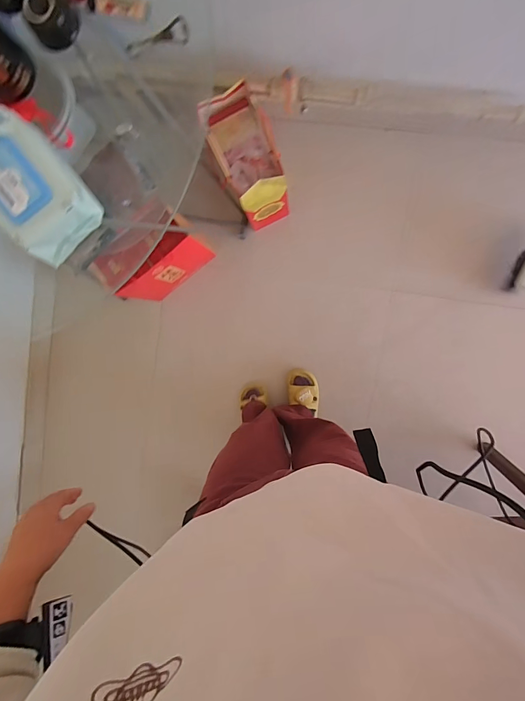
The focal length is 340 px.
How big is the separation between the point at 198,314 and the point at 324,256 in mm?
505

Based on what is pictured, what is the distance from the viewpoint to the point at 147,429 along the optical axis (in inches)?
51.55

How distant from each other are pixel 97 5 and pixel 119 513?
1.366 metres

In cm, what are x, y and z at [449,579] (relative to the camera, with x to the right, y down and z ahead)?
(10.3, 12.7, 19.1)

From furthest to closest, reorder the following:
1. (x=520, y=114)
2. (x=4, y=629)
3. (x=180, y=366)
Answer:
(x=180, y=366) > (x=520, y=114) > (x=4, y=629)

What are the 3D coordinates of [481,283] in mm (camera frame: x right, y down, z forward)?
(687, -211, 1078)

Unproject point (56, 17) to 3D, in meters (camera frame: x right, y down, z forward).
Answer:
(-0.257, -0.415, 0.428)

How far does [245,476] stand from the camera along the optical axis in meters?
0.581

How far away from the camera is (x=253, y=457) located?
0.637 metres

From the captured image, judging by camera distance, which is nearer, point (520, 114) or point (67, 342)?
point (520, 114)

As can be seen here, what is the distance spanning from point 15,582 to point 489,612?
0.442 metres

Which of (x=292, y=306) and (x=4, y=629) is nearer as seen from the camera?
(x=4, y=629)

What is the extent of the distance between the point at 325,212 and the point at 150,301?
2.269 ft

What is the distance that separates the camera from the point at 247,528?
9.94 inches

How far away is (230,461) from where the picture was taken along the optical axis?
0.637 meters

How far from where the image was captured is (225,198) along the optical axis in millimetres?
1103

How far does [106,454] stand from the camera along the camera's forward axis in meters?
1.353

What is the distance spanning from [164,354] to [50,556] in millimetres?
890

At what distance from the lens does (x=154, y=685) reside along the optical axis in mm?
171

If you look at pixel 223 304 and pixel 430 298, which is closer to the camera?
pixel 430 298

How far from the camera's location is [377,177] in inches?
43.86

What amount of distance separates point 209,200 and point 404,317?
0.754m

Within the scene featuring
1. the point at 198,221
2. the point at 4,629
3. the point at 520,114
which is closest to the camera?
the point at 4,629
